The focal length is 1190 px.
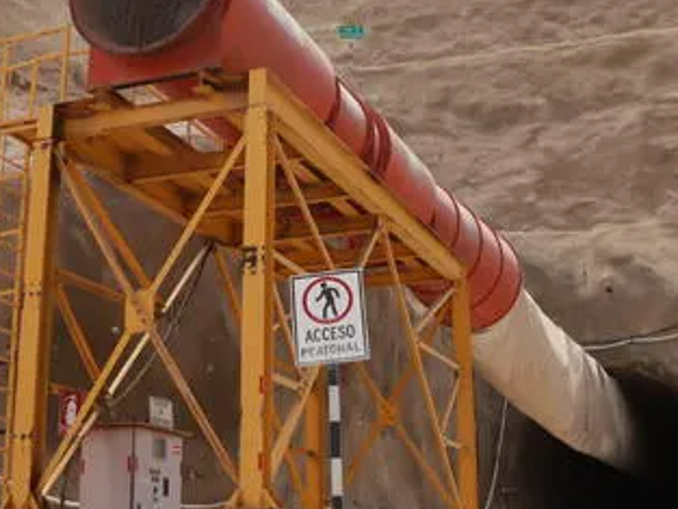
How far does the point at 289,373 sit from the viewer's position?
1758 centimetres

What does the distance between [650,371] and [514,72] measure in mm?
14028

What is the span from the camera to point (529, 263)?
27930mm

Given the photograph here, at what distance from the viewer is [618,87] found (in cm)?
3597

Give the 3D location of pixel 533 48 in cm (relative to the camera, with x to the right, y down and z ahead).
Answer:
(644, -680, 3893)

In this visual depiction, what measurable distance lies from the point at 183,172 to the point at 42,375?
2.80m

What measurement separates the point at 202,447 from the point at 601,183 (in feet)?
65.0

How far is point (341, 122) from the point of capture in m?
12.6

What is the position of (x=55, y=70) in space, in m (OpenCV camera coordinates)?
(-7.05, -4.59, 29.82)

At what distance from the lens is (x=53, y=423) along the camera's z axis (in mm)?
14288

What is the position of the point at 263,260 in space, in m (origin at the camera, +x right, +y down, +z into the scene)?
(-0.66, 0.06, 10.42)

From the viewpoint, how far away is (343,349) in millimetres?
7851

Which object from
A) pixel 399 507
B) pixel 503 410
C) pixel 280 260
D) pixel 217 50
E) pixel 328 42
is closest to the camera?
pixel 217 50

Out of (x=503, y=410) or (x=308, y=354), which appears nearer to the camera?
(x=308, y=354)

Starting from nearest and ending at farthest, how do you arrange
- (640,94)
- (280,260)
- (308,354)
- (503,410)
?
(308,354)
(280,260)
(503,410)
(640,94)

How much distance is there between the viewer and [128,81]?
11.3 metres

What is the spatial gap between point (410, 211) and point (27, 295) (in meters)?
5.19

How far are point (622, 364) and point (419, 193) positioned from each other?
44.9ft

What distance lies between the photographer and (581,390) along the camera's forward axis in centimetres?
2304

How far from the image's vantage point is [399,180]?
559 inches

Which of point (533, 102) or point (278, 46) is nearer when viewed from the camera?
point (278, 46)

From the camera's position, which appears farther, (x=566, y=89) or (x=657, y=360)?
(x=566, y=89)

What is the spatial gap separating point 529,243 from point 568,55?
11.4 meters
